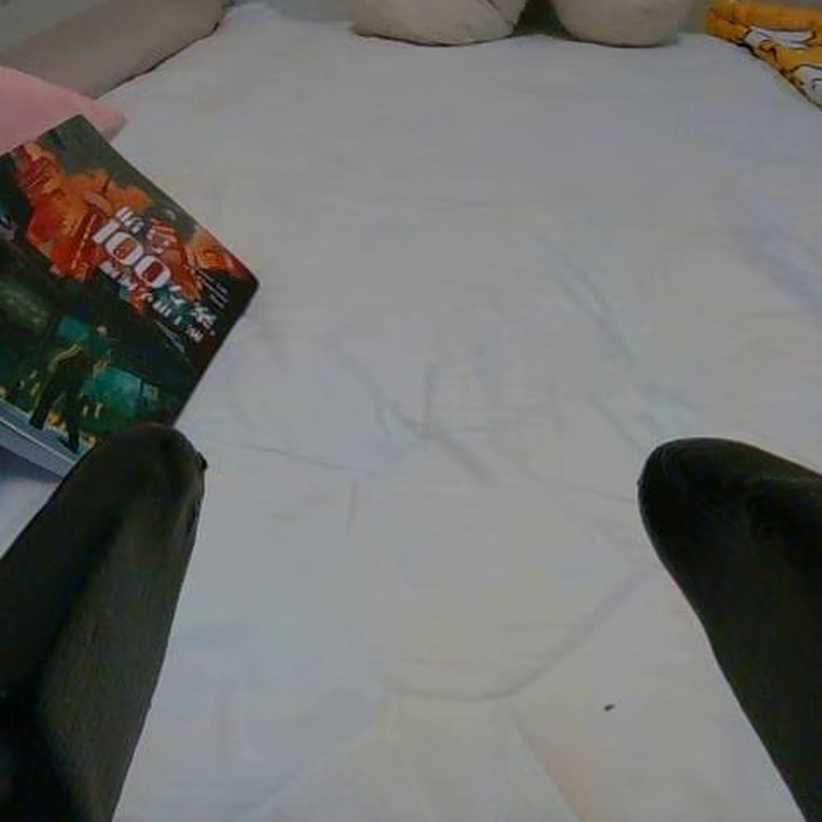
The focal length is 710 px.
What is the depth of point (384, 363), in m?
0.385
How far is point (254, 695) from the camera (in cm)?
23.9
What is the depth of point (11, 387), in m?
0.285
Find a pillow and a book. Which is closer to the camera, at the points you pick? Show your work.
Pillow: pixel (413, 18), depth ≈ 97.5 cm
Book: pixel (90, 339), depth ≈ 32.5 cm
Compare the depths: 32.5 < 97.5
Answer: book
